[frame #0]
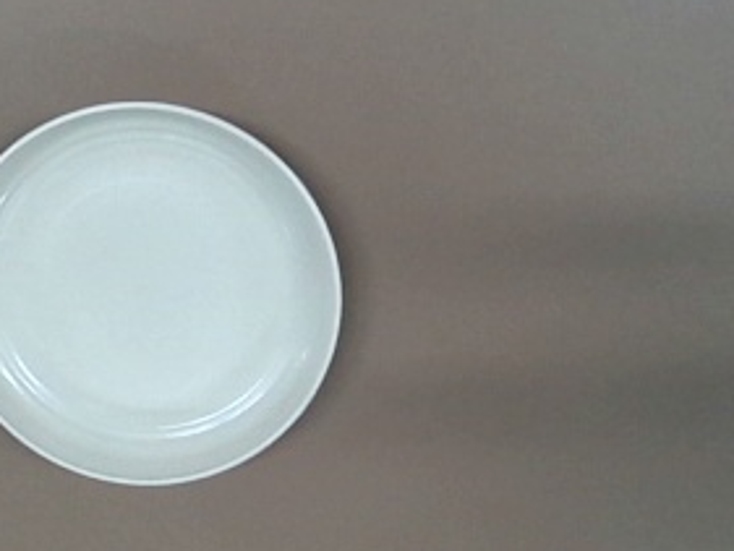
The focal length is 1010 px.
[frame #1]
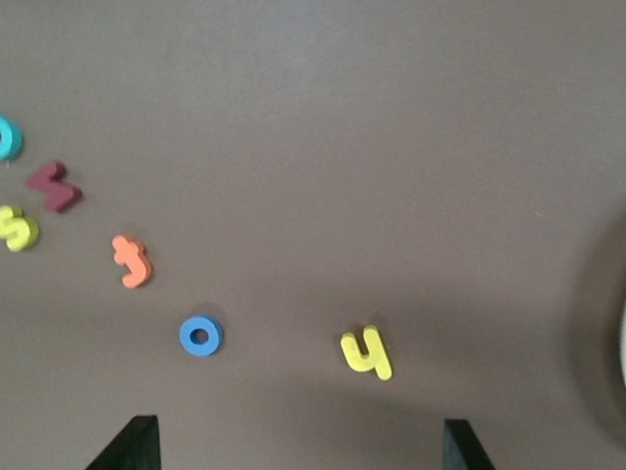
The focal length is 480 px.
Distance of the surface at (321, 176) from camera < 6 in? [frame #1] no
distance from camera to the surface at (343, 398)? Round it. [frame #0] 21 in
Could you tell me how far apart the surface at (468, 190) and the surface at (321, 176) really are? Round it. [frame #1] 3 in
